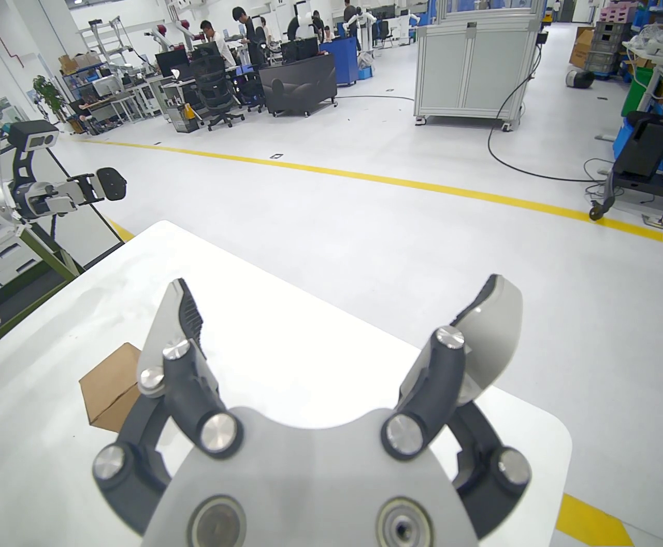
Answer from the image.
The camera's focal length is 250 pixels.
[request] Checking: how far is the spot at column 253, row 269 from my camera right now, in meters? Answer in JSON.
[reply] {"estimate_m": 0.543}
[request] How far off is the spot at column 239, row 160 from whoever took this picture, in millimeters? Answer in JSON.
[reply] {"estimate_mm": 2564}
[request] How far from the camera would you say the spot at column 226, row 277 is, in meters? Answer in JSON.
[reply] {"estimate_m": 0.540}
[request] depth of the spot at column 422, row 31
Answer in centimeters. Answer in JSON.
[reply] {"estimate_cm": 194.8}
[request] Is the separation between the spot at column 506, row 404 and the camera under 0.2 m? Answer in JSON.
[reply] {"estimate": false}
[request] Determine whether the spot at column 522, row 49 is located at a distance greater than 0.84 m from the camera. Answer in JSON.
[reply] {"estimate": true}
